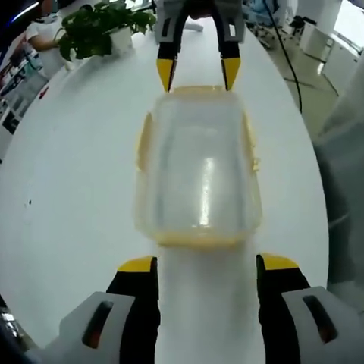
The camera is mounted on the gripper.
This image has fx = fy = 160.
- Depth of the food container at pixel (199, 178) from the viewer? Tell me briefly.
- It's 0.215 m away.
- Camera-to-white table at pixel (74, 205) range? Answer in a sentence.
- The camera is 0.230 m from the white table at pixel (74, 205).
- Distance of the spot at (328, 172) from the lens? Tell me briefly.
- I'd say 0.190 m.
